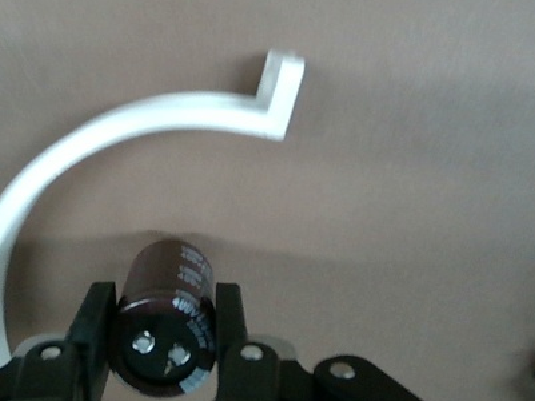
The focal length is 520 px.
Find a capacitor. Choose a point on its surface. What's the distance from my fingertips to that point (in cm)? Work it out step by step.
Where the fingertips would meet: pixel (163, 332), depth ≈ 16.4 cm
Capacitor: pixel (166, 310), depth ≈ 14.3 cm
Forward = object depth − fingertip depth = 14.3 − 16.4 = -2.1 cm
Right of the fingertips ≈ 0.2 cm
Down from the fingertips ≈ -1.4 cm
Straight-line distance = √(forward² + right² + down²) = √((-2.1)² + 0.2² + (-1.4)²) = 2.5 cm
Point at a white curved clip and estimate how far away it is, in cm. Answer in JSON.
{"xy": [72, 151], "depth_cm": 16.0}
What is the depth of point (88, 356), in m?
0.125
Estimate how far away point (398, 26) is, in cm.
18.2
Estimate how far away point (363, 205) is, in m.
0.190
